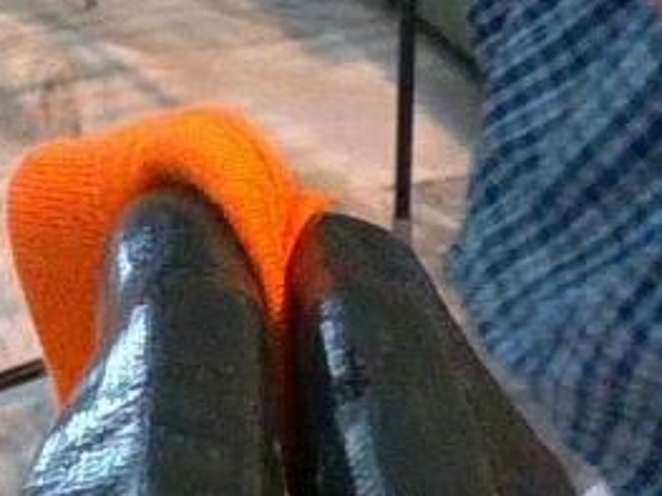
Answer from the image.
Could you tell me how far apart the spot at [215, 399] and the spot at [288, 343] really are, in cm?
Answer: 1.6 cm
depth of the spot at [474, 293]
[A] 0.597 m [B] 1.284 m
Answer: [A] 0.597 m
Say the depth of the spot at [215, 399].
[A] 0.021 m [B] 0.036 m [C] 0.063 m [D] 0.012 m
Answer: [C] 0.063 m
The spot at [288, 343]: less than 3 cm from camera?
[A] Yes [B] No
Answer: [B] No
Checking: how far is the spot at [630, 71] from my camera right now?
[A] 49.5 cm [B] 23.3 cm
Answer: [A] 49.5 cm
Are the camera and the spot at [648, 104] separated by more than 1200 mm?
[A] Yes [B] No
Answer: [B] No
